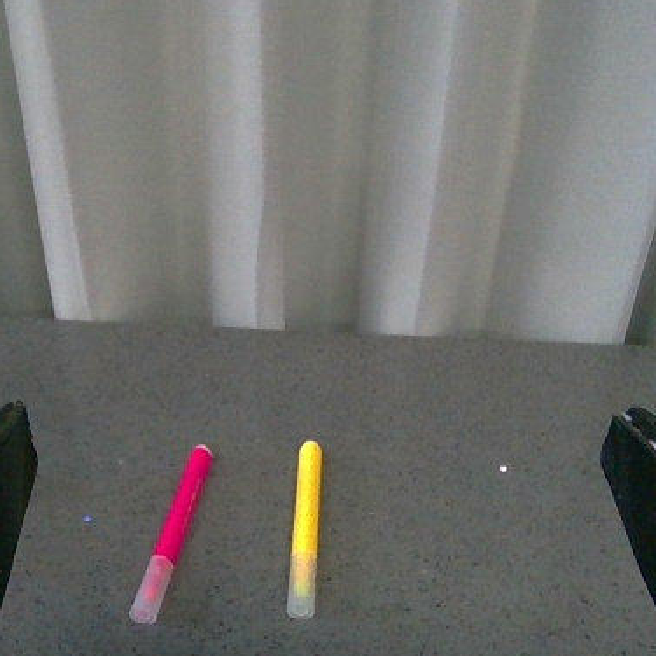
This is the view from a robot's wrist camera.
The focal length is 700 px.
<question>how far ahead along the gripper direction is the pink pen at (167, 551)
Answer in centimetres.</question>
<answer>20.1 cm</answer>
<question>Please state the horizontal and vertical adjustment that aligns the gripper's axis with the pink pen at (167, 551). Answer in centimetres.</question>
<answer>left: 5.9 cm, then down: 28.5 cm</answer>
